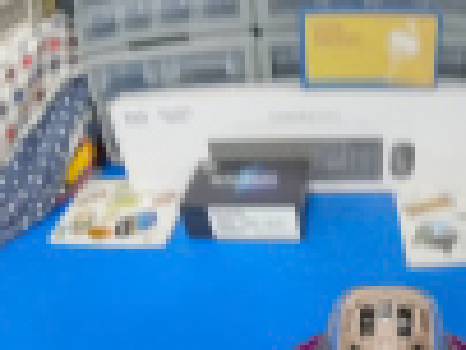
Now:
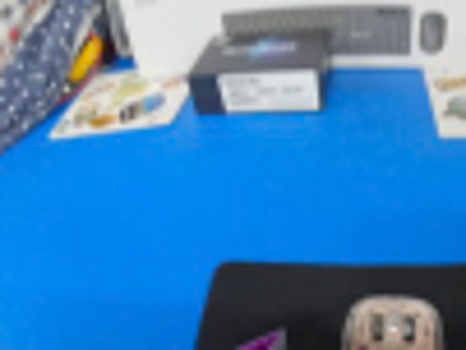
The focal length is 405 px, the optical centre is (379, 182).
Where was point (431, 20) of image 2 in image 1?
[401, 150]
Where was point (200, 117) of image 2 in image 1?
[191, 239]
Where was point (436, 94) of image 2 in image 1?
[405, 220]
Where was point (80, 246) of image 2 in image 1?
out of view
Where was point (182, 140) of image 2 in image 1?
[175, 261]
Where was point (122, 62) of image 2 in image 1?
[113, 168]
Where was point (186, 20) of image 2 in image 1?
[175, 143]
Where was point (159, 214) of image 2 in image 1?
[160, 335]
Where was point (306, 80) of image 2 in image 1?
[287, 215]
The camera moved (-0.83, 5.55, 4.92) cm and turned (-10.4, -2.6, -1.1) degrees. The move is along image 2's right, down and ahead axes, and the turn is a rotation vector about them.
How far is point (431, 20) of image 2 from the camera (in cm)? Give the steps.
In image 1: (401, 150)
Lens distortion: too large to triangulate
Depth ≈ 43.4 cm
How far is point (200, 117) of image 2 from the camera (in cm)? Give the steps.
In image 1: (191, 239)
Lens distortion: too large to triangulate
Depth ≈ 41.5 cm
